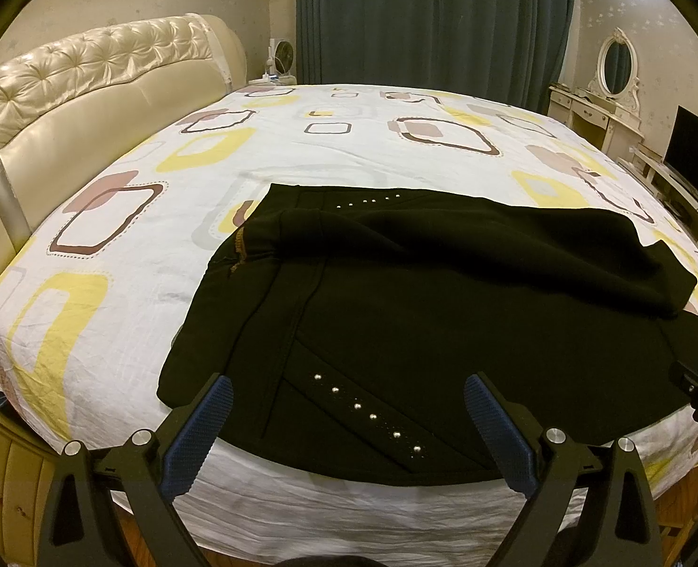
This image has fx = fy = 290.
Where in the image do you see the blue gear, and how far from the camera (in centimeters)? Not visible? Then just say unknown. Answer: unknown
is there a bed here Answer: Yes
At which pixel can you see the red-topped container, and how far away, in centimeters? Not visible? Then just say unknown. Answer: unknown
